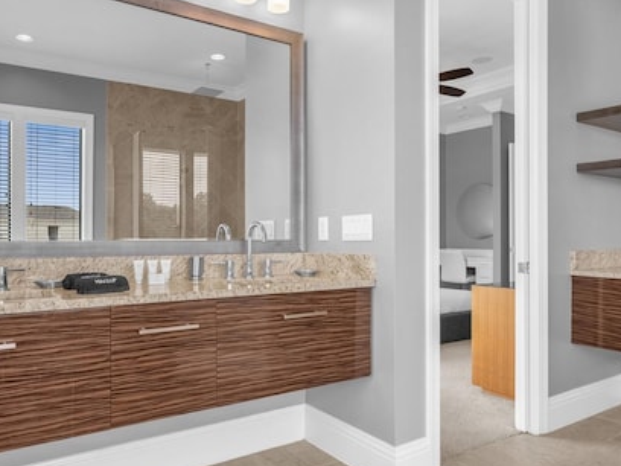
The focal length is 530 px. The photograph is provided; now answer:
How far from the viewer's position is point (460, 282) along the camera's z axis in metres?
7.67

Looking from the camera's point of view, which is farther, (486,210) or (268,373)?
(486,210)

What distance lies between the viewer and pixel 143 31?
2301 millimetres

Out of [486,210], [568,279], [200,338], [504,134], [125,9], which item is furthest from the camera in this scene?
[486,210]

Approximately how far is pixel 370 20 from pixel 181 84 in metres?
0.90

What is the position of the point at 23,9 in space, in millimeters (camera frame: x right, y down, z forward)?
(-1121, -871, 2021)

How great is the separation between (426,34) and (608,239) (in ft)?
6.16

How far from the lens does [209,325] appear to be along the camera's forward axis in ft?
6.31

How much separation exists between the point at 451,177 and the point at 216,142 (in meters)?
6.25

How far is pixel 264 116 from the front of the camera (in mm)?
2665

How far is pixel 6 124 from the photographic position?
6.55 ft

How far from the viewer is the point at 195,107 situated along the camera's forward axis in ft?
8.17

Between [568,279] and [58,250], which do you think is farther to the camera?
[568,279]

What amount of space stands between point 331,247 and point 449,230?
19.5 ft

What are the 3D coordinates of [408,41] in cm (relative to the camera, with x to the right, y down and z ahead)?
(42, -82, 231)

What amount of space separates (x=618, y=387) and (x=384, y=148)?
2302 mm

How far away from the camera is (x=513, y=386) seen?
11.1ft

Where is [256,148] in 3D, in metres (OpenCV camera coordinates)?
(-0.27, -0.42, 2.64)

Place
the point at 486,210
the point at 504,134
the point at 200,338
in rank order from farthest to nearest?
the point at 486,210 > the point at 504,134 > the point at 200,338

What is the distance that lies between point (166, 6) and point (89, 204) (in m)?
0.94

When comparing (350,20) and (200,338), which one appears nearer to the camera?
(200,338)

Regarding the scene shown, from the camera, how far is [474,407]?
3.27 m

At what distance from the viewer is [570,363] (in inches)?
121
